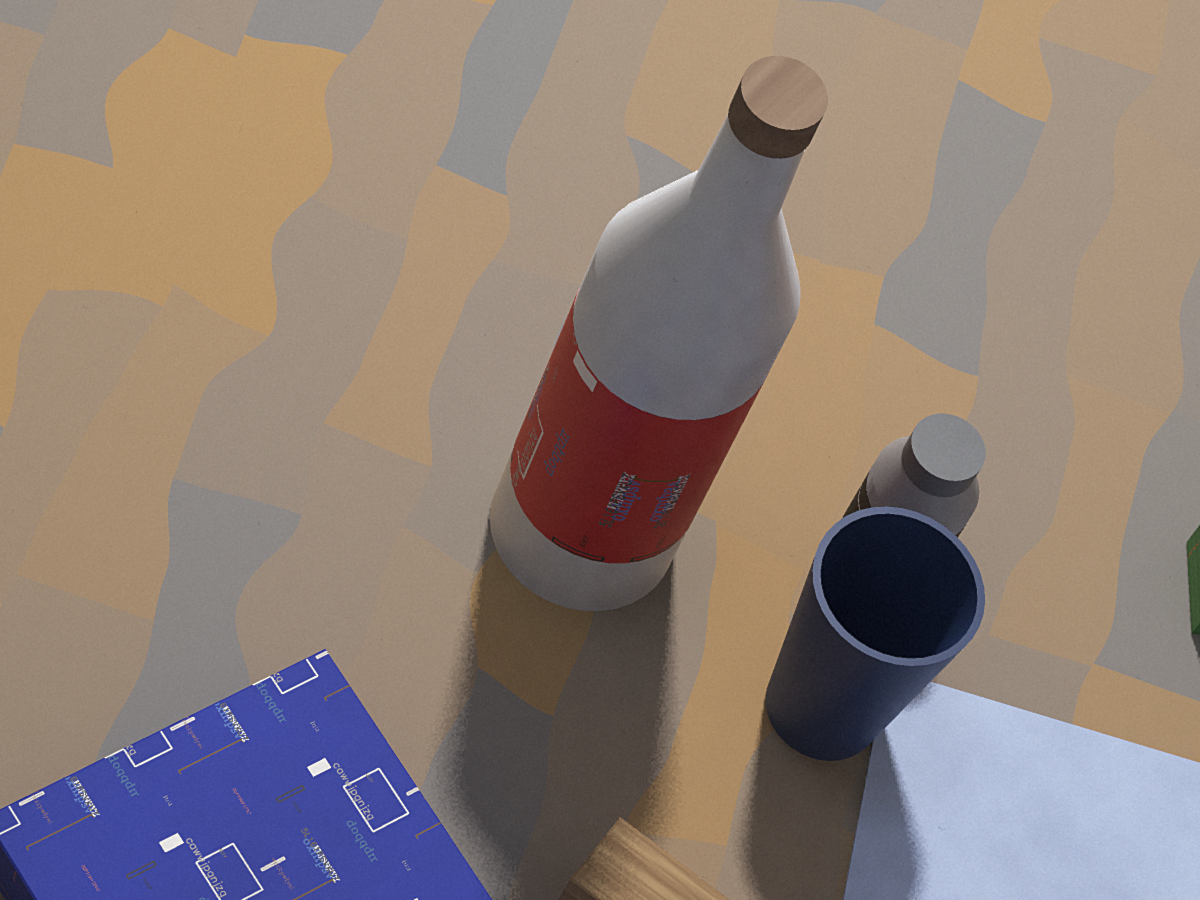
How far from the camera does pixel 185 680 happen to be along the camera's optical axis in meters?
1.425

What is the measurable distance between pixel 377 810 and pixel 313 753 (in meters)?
0.032

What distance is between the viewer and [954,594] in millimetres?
1419

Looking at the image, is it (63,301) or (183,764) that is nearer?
(183,764)

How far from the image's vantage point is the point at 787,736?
1.464 m

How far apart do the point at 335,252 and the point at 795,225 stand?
7.94 inches

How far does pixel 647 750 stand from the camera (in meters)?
1.456

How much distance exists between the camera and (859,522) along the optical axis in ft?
4.622

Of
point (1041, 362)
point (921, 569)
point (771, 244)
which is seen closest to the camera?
point (771, 244)

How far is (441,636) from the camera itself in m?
1.460

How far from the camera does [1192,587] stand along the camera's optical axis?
60.91 inches

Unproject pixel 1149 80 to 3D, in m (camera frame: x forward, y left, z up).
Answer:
(1.686, -0.247, 0.166)

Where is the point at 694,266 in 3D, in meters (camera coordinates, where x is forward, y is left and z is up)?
(1.302, -0.033, 0.064)

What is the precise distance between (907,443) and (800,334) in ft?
0.442

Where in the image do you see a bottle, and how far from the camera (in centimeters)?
(660,359), 132.5 centimeters

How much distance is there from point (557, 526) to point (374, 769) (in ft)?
0.397

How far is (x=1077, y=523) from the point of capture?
1556 mm

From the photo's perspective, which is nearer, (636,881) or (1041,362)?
(636,881)
